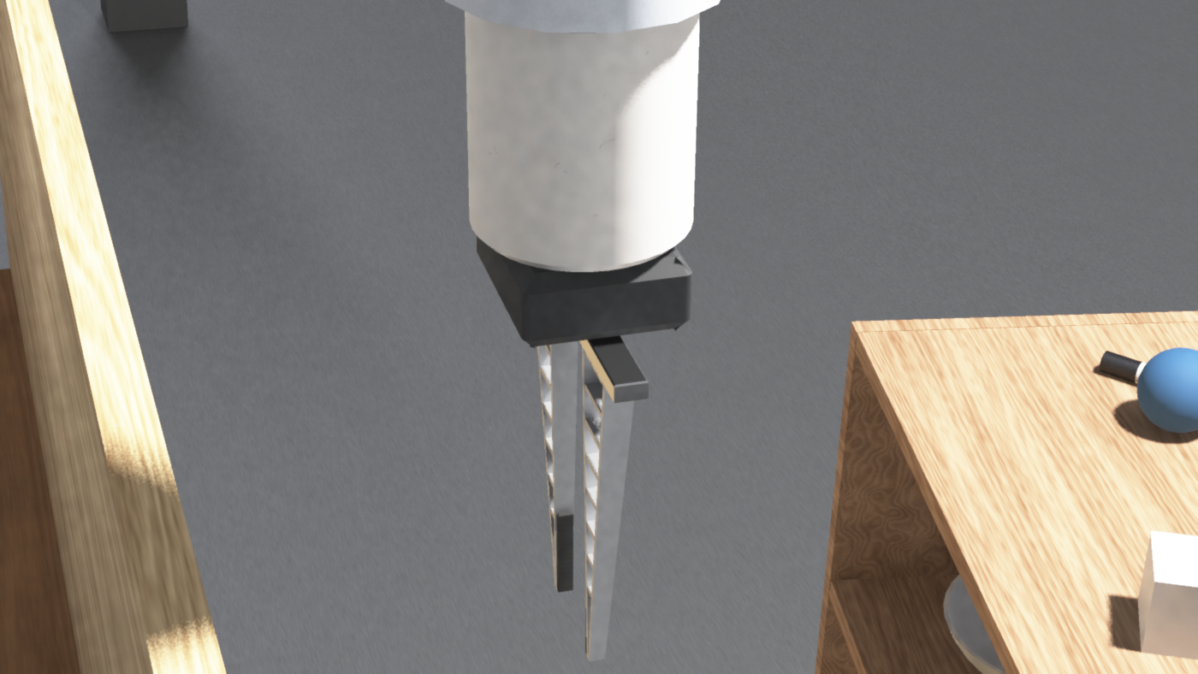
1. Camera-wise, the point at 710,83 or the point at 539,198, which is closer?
point at 539,198
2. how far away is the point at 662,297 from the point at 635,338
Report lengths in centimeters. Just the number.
249
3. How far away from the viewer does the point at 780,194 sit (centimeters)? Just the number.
357
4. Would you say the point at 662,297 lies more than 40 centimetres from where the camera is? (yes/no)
Yes.
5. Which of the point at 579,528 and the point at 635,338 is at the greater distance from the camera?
point at 635,338
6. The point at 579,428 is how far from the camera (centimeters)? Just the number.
291
